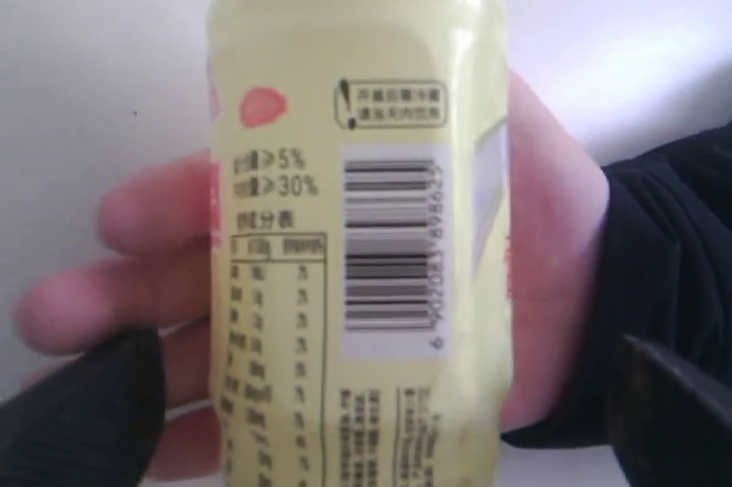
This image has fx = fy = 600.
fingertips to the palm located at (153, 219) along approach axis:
0.4 inches
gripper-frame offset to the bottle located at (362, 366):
0.2 inches to the left, then 0.8 inches up, then 1.0 inches back
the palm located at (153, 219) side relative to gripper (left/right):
left
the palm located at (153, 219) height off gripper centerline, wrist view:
1.2 inches up
